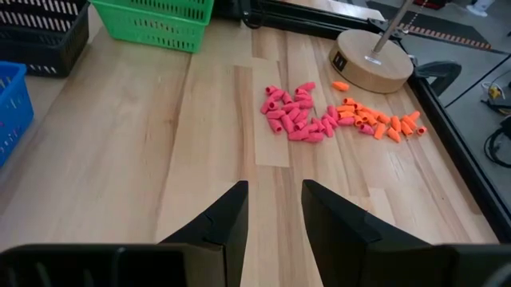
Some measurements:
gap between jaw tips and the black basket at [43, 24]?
About 41.3 cm.
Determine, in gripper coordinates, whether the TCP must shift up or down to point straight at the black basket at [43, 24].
Up.
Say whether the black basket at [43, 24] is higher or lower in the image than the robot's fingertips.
Higher.
